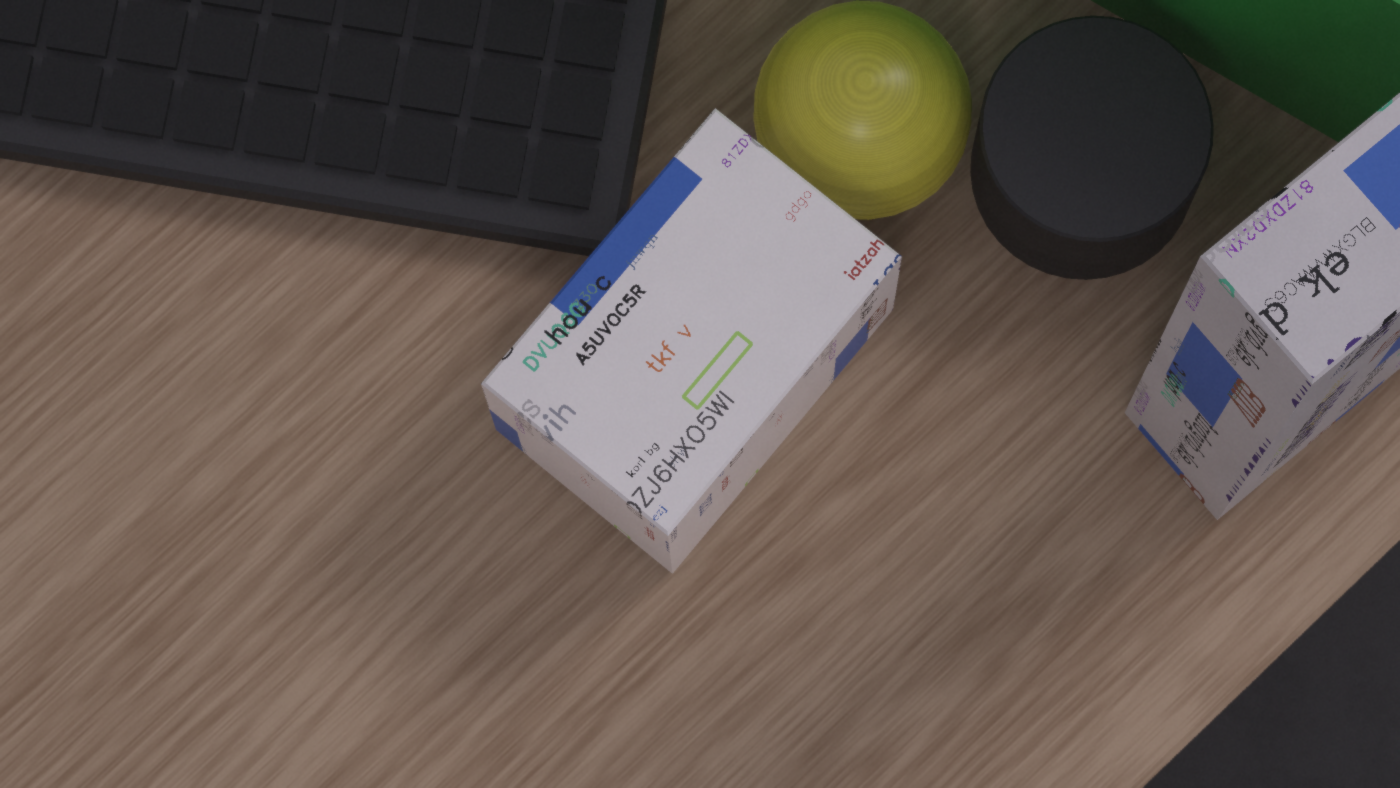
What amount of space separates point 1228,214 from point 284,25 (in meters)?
0.255

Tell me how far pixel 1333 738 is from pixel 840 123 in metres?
0.796

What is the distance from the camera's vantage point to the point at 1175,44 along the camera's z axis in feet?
3.494

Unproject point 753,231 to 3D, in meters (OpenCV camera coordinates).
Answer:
(0.013, -0.040, 0.996)

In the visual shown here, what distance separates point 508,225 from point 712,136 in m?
0.073

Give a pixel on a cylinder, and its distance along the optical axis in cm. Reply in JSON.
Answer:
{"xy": [1090, 147], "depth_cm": 101.7}

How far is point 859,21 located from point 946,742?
187 mm

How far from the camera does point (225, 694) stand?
1.037 m

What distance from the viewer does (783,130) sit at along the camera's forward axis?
1018 millimetres

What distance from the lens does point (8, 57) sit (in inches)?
41.49

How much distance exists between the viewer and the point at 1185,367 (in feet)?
3.136

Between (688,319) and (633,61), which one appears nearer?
(688,319)

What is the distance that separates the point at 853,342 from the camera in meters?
1.031

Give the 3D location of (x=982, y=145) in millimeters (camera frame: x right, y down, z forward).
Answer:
(72, -63, 1018)

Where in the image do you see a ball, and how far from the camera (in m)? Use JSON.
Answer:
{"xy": [865, 106], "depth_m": 1.008}

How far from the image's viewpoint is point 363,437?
1050mm

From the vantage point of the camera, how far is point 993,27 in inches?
42.13
